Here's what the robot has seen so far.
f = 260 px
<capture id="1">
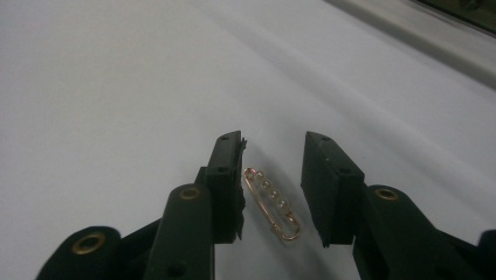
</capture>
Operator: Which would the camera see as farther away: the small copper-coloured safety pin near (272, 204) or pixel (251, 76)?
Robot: pixel (251, 76)
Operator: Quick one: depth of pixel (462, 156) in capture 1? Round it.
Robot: 12 cm
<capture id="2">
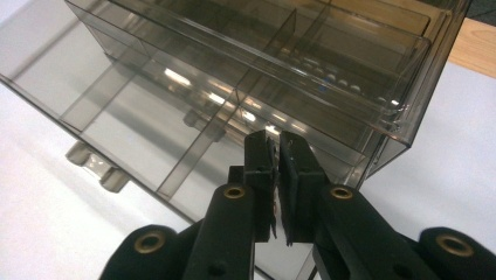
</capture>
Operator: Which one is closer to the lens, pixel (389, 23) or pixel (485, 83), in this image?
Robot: pixel (389, 23)
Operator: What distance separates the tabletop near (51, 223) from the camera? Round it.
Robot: 20 cm
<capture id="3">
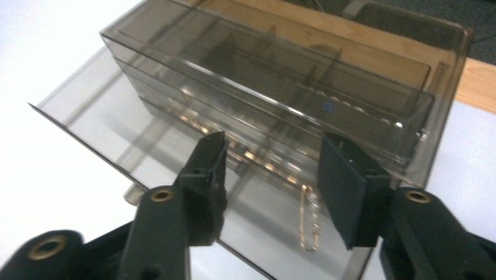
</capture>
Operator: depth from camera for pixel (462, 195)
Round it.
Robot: 22 cm
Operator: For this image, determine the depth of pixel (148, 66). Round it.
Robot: 19 cm
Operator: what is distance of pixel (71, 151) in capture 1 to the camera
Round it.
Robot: 14 cm
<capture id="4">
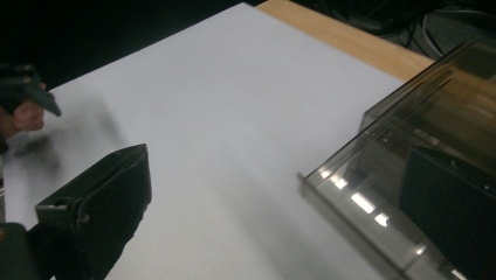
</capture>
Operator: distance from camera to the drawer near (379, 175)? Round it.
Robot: 21 cm
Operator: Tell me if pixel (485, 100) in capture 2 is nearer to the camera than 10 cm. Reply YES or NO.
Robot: NO
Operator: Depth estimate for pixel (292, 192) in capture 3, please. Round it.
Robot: 22 cm
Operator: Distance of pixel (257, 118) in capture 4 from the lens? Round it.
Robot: 34 cm
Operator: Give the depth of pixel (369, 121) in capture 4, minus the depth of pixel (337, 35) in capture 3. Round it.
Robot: -4 cm
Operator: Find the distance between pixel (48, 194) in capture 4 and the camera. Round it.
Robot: 31 cm
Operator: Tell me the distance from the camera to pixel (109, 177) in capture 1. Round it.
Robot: 13 cm
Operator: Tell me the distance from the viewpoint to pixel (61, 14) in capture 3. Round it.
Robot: 39 cm
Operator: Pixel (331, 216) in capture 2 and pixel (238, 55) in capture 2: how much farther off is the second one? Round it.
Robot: 7 cm
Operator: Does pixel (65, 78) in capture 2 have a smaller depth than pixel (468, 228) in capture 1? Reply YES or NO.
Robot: NO
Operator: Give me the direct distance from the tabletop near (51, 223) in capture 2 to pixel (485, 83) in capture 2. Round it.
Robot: 39 cm
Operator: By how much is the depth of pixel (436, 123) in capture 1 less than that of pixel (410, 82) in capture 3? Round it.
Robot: 8 cm
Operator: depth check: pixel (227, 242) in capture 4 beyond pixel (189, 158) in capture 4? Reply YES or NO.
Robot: NO
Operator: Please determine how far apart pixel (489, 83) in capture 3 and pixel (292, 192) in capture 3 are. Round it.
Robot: 27 cm
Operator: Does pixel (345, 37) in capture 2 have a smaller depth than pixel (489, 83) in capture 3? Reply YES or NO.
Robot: YES
